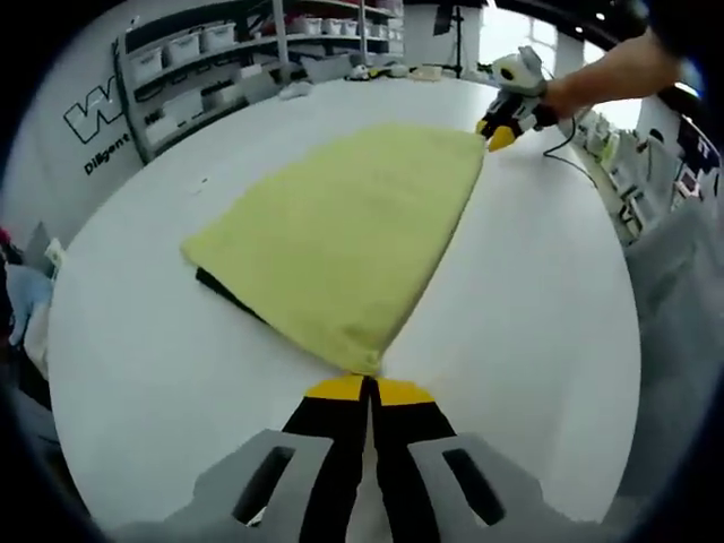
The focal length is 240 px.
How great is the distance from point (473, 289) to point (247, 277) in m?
0.165

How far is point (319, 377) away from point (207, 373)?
8.0 cm

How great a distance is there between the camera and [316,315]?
14.4 centimetres

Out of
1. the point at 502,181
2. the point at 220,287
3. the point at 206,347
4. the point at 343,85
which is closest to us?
the point at 206,347

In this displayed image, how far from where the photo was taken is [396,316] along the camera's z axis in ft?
0.475

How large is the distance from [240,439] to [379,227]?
0.183m

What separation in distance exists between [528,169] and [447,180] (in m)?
0.172

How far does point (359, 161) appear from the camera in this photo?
0.274 m

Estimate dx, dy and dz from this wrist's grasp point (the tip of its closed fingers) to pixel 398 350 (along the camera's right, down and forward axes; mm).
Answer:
(21, -4, 10)

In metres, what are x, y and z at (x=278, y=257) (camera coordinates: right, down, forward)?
(-0.067, -0.010, 0.176)

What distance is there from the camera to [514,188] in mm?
243

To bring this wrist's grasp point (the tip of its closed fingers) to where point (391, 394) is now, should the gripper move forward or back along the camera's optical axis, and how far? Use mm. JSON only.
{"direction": "back", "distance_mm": 35}

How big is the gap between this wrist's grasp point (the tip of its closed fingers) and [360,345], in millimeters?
11

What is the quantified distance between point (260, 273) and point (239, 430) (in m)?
0.112

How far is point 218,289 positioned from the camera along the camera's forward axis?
160 mm

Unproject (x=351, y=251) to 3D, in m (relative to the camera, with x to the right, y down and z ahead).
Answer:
(-0.012, -0.014, 0.177)

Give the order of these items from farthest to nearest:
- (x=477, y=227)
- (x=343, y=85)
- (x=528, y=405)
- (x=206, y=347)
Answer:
(x=343, y=85), (x=477, y=227), (x=206, y=347), (x=528, y=405)

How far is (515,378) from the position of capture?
11.6 centimetres

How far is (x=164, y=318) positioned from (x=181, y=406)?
0.082 metres

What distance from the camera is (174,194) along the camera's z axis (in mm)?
290

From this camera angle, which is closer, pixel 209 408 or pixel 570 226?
pixel 209 408

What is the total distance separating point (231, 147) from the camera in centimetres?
38.6

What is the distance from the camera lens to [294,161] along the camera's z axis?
0.295m

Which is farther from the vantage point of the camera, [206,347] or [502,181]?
[502,181]

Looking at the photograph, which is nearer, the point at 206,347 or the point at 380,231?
the point at 206,347

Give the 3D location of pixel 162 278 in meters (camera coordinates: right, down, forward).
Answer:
(-0.205, 0.008, 0.176)

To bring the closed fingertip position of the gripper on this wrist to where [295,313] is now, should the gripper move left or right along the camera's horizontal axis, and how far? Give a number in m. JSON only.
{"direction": "left", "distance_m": 0.042}
